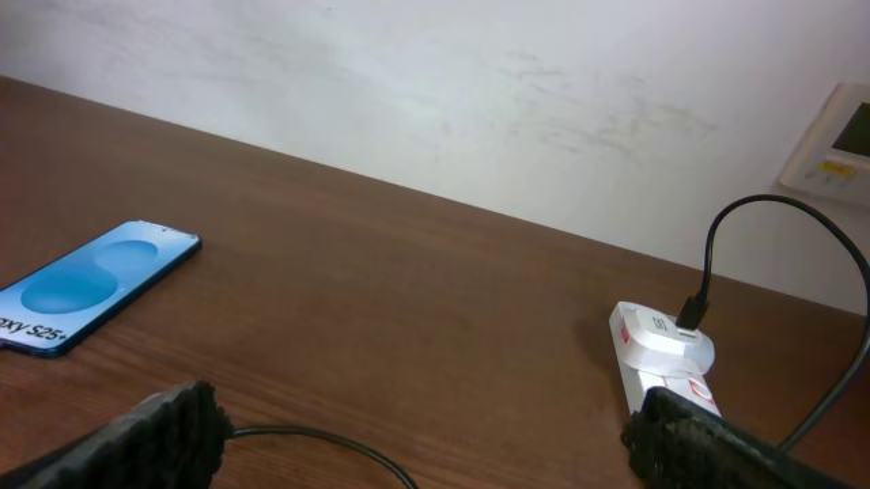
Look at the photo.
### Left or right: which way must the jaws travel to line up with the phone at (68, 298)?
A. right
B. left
B. left

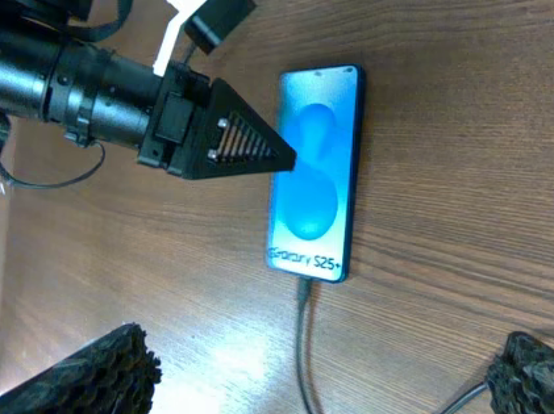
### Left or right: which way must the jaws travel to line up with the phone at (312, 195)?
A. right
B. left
B. left

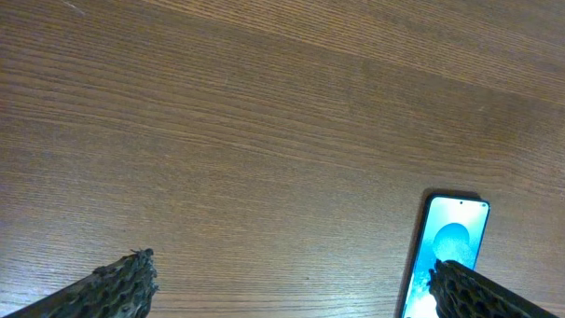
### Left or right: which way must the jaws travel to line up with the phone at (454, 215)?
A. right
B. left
A. right

